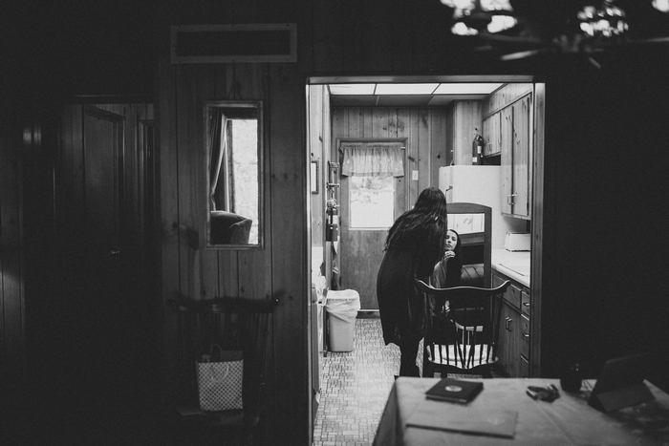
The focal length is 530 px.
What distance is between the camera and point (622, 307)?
8.86 feet

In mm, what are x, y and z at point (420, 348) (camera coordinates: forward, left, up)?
(4996, -811, -1188)

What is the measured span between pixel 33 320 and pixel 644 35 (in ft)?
11.1

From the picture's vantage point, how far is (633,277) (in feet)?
8.84

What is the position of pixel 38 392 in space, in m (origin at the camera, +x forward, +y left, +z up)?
(3.04, 1.71, -0.98)

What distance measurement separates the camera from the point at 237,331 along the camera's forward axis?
2.68 m

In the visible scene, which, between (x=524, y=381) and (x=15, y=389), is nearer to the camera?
(x=524, y=381)

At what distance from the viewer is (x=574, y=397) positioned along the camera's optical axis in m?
1.81

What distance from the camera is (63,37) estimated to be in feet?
10.1

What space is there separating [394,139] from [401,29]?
3668mm

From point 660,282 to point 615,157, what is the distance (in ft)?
2.22

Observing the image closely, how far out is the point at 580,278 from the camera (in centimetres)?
271

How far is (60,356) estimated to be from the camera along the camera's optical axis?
3.17 metres

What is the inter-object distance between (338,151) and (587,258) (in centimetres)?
397

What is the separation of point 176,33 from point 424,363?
7.35ft

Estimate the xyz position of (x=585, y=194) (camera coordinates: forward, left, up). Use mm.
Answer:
(2689, -1281, 146)

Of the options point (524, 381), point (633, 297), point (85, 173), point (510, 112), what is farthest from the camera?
point (510, 112)

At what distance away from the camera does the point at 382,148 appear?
630cm

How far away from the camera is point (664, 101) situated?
2658mm

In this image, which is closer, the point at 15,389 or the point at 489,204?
the point at 15,389

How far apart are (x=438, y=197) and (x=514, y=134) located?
1.57 metres

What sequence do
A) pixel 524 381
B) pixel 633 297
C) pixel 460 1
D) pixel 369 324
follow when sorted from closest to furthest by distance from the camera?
pixel 460 1
pixel 524 381
pixel 633 297
pixel 369 324

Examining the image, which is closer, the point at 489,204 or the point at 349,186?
the point at 489,204
